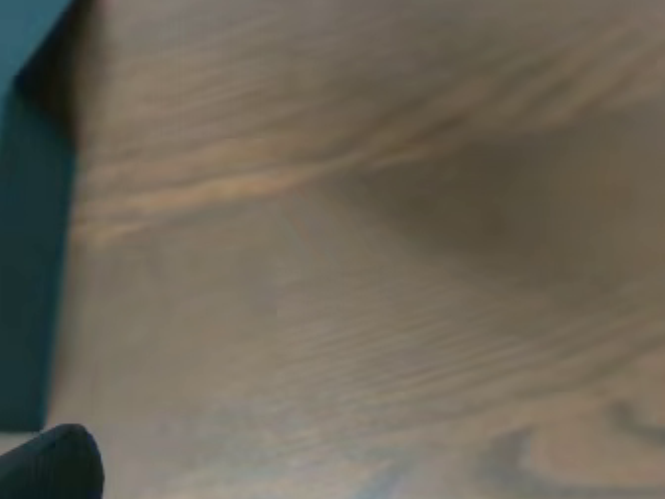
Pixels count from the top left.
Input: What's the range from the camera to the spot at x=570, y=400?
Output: 36.0 centimetres.
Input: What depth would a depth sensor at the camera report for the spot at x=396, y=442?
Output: 36.5 centimetres.
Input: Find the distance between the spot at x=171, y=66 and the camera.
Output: 45.9 centimetres.
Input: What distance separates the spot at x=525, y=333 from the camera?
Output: 37.5 centimetres.
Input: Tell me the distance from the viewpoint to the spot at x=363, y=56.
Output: 44.5 centimetres.
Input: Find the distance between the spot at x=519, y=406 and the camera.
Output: 36.3 centimetres.
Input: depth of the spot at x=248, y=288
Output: 40.3 centimetres.
